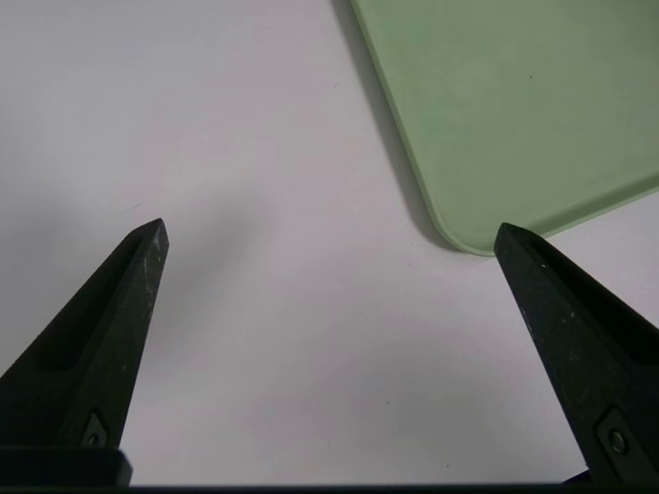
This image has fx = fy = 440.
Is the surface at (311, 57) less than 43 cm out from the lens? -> Yep
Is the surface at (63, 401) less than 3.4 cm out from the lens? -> Nope
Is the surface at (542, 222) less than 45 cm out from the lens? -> Yep
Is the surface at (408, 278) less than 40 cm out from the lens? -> Yep
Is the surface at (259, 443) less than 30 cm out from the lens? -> Yep
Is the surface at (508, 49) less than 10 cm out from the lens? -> Nope
